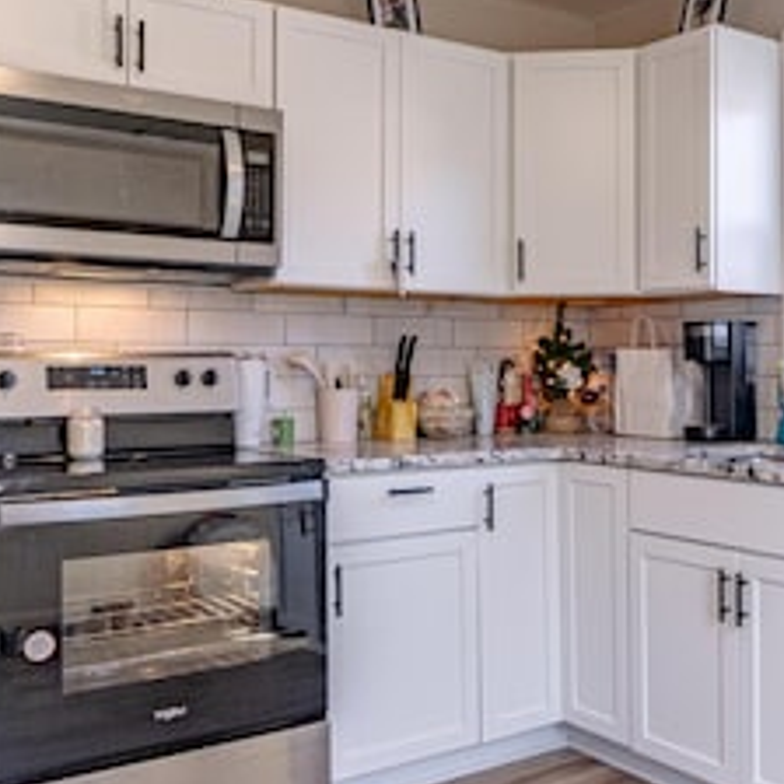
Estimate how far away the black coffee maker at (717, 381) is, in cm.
346.7
